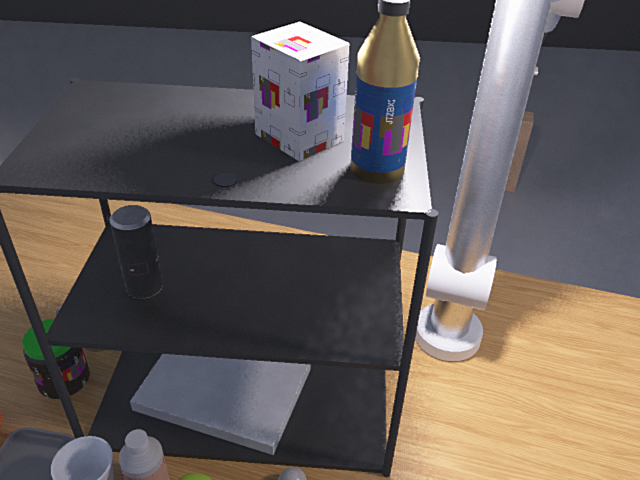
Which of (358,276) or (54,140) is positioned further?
(358,276)

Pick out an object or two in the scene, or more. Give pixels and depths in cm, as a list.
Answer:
- box (223, 397): 103.8 cm

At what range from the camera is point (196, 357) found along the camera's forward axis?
3.615 ft

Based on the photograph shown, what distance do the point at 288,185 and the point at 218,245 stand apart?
338mm

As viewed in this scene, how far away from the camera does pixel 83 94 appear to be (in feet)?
2.76

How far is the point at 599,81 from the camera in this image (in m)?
3.62

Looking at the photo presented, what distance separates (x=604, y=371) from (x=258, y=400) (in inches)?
25.05

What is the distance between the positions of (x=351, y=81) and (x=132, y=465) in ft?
9.71

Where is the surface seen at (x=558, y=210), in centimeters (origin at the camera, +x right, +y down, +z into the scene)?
(100.3, -12.4, 262.3)

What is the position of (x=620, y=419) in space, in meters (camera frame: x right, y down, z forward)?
(0.514, 0.307, 1.068)

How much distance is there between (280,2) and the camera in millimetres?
3929

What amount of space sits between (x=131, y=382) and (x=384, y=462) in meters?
0.46

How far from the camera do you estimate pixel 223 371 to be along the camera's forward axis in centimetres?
107.9

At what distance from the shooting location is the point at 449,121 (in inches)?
125.97

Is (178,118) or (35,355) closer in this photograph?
(178,118)

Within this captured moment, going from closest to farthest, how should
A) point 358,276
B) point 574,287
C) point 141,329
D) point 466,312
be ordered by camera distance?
1. point 141,329
2. point 358,276
3. point 466,312
4. point 574,287

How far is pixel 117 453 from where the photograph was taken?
993 millimetres

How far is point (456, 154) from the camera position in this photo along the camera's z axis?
295.0cm
